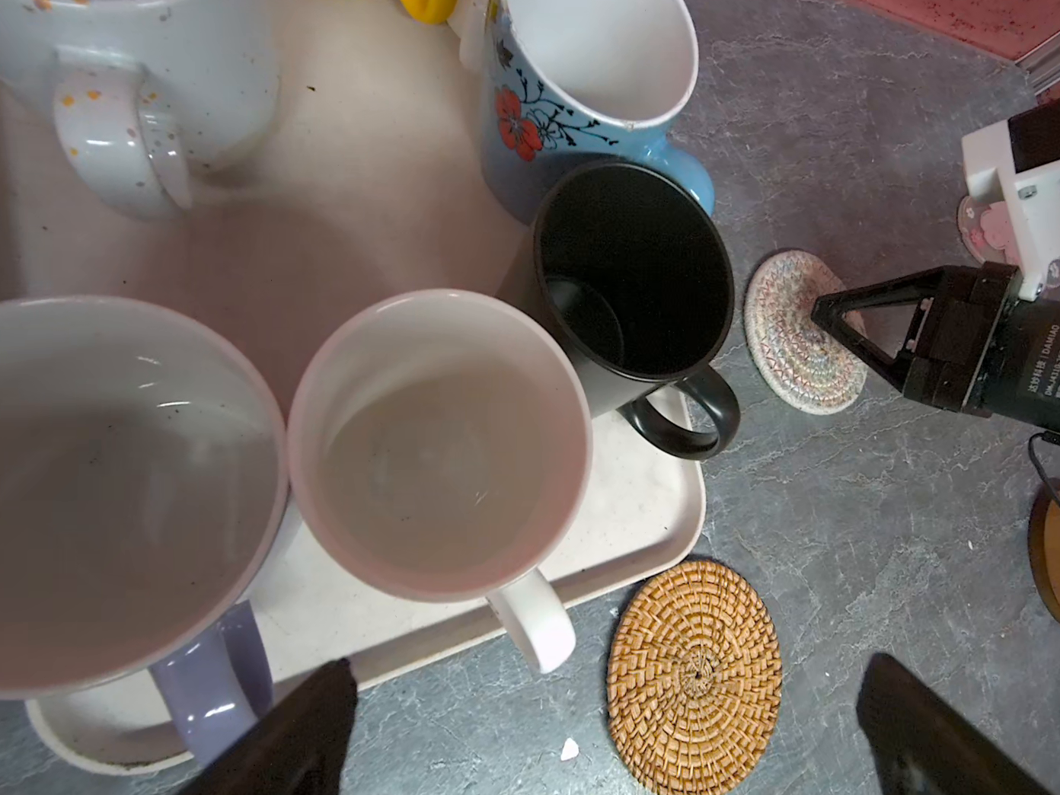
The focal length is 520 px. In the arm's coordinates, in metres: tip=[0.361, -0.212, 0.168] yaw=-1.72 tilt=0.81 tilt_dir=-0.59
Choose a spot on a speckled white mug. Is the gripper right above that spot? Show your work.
Speckled white mug: pixel (119, 36)
Going straight down, the gripper lands at: (511, 629)
Offset right in the picture ≈ -0.116 m
Offset up in the picture ≈ 0.151 m
Picture right, in the arm's axes = (cos(yaw), sin(yaw)) = (cos(-1.72), sin(-1.72)) = (-0.149, -0.989)
Picture up, in the arm's axes = (-sin(yaw), cos(yaw)) = (0.989, -0.149)
Move = offset right × picture right + offset up × picture up = -0.116 × (-0.149, -0.989) + 0.151 × (0.989, -0.149) = (0.167, 0.092) m
Target = tip + move = (0.361, -0.212) + (0.167, 0.092) = (0.528, -0.120) m
Length of the move = √(0.167² + 0.092²) = 0.191 m
Lined up (within 0.02 m)? 0.191 ≥ 0.02, so no
